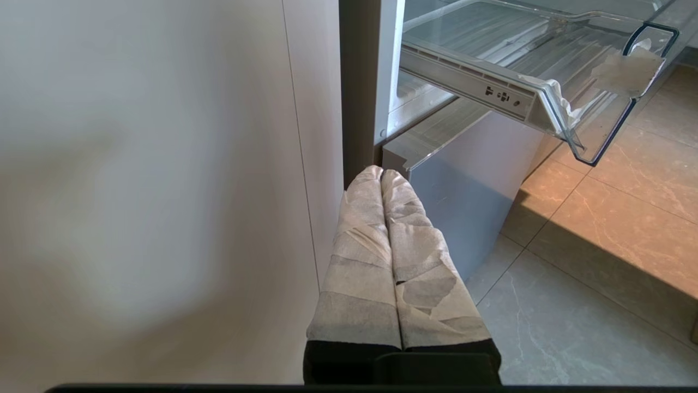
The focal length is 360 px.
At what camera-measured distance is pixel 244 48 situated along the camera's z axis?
0.285 metres

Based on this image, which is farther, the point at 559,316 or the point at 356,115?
the point at 559,316

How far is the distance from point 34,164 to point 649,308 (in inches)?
60.94

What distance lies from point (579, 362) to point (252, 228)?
43.56 inches

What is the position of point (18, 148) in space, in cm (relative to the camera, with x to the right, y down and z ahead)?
(-20.1, -3.1, 21.2)

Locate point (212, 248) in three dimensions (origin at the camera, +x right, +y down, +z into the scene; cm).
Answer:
(-14.4, 5.0, 37.1)

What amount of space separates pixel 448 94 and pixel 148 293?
48.6 cm

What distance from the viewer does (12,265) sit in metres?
0.242

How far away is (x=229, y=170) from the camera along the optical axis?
33.7 cm

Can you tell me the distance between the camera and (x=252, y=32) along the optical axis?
0.283 meters

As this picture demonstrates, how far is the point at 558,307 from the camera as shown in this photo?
1147mm

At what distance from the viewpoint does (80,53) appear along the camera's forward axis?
0.211 metres

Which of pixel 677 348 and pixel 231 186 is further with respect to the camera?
pixel 677 348

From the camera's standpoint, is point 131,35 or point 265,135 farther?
point 265,135

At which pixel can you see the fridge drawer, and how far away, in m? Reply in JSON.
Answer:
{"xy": [567, 109], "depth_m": 0.387}

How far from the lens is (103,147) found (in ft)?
0.806

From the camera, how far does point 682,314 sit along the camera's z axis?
1.128 meters

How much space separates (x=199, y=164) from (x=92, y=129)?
8.6 centimetres
